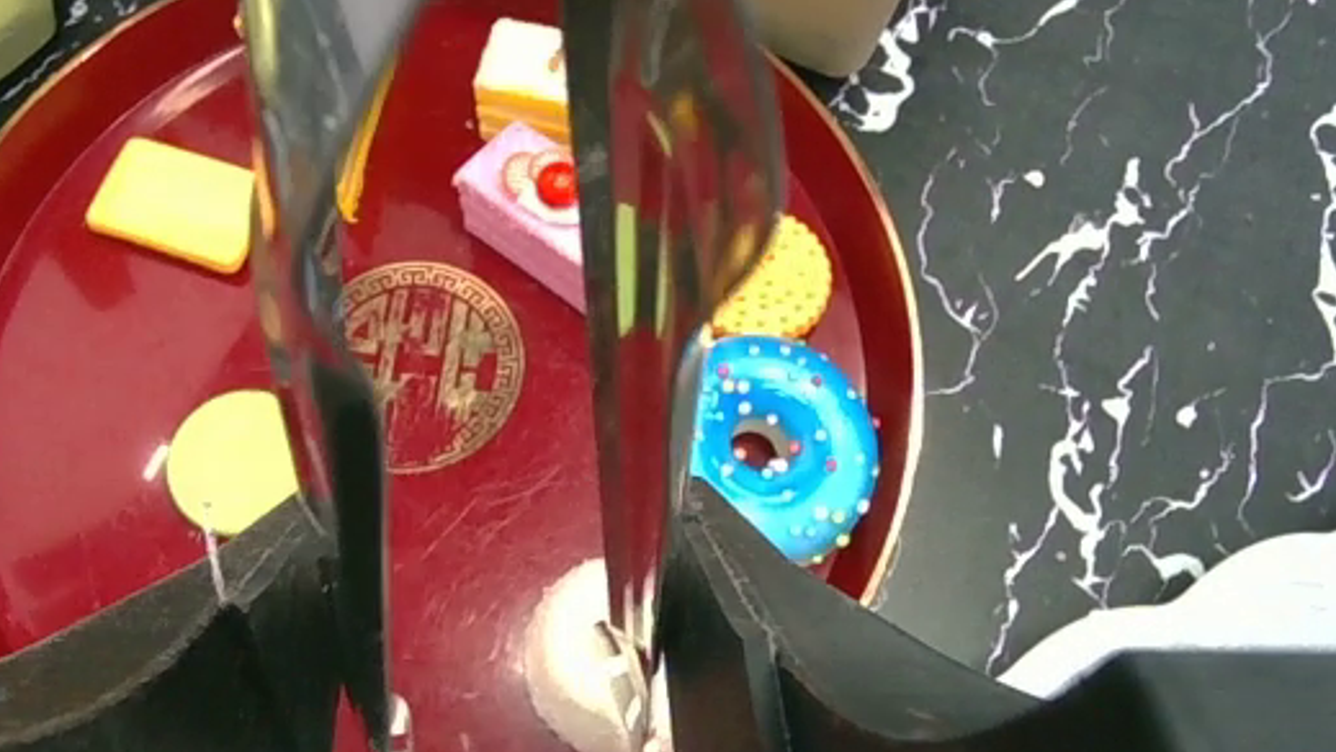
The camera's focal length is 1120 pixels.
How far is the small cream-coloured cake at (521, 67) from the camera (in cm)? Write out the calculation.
Real size ≈ 3.3 cm
Edges: (521, 21), (521, 122)
Size in the image = 122 - 21 = 101 px
Depth = focal length · real size / size in the image = 1120 · 3.3 / 101 = 36.6 cm
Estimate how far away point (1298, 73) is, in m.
0.384
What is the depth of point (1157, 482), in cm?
33.1
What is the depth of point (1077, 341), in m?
0.349
